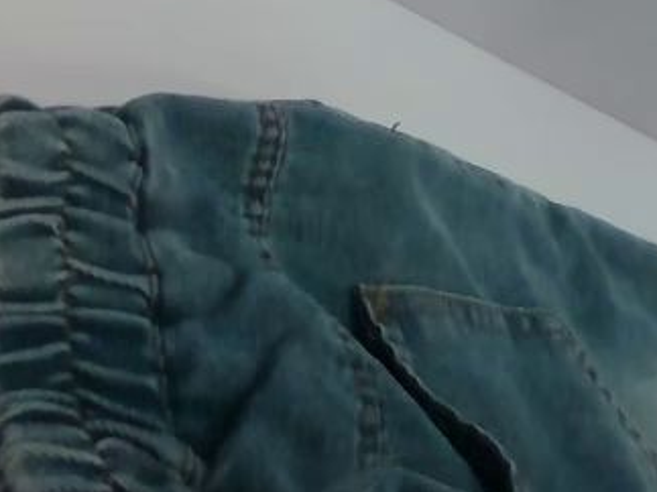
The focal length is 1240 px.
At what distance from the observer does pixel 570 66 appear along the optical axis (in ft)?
1.867

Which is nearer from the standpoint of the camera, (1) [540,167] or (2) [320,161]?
(2) [320,161]

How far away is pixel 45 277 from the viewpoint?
0.827ft

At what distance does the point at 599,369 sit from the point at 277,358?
0.209 meters

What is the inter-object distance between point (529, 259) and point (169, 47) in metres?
0.161

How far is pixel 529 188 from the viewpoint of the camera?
1.627 feet

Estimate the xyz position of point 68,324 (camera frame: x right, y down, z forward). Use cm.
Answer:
(-5.3, 1.6, 25.0)

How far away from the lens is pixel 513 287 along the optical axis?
0.434 meters

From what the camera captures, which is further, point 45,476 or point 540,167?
point 540,167

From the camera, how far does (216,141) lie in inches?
12.37

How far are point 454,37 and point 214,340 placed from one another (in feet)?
0.984

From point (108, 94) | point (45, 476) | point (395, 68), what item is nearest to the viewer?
point (45, 476)

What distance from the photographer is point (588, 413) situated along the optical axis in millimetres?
420

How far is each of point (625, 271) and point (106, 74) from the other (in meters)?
0.261

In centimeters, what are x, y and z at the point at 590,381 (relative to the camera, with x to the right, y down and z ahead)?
(9.1, 4.7, 43.6)

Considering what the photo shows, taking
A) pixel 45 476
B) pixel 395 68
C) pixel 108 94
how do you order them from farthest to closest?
pixel 395 68 > pixel 108 94 > pixel 45 476

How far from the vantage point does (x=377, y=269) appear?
1.199 ft

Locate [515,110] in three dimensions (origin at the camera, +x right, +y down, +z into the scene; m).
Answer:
(0.081, -0.059, 0.537)

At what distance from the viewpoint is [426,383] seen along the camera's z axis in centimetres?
35.1

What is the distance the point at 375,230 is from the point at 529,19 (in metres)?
0.203

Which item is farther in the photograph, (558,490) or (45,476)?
(558,490)

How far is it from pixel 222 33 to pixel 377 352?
0.122 metres

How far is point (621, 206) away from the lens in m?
0.558
